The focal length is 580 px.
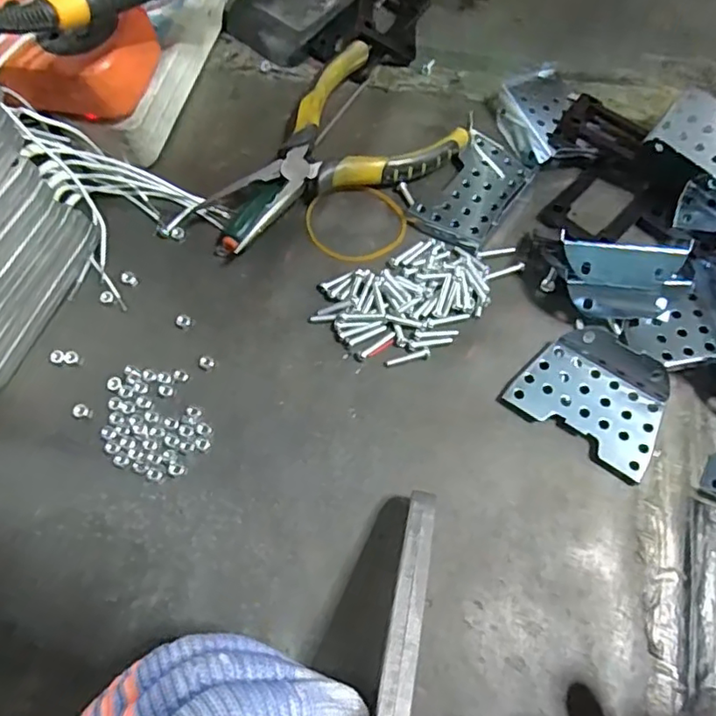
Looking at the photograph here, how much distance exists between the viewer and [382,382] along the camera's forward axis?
29.3 centimetres

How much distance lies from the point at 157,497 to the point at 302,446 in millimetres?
71

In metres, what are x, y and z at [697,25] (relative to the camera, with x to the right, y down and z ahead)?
(0.227, -0.222, 0.386)

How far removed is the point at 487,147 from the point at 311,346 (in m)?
0.159

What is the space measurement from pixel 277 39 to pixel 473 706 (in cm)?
38.9

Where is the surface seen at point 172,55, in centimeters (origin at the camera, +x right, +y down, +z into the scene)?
(-10.9, -17.8, 34.1)

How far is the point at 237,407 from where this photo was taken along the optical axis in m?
0.288

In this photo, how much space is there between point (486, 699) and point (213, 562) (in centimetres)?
12.9

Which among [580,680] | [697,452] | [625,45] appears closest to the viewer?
[580,680]

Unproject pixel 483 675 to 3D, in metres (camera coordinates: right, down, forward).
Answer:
(0.052, 0.132, 0.240)

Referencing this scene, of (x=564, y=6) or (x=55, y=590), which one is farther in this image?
(x=564, y=6)

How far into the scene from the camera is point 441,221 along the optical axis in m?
0.318

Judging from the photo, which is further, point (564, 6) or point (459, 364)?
point (564, 6)

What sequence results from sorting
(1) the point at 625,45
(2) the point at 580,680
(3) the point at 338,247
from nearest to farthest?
1. (2) the point at 580,680
2. (3) the point at 338,247
3. (1) the point at 625,45

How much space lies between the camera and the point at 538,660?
0.241 metres

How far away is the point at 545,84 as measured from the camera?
0.354 meters

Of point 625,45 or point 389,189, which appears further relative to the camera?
point 625,45

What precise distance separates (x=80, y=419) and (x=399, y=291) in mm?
172

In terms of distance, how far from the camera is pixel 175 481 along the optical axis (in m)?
0.273

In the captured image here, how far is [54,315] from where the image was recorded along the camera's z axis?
31.0 centimetres

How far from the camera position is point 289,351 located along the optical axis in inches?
11.82

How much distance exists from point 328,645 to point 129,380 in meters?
0.157

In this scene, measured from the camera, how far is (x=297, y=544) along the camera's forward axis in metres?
0.263
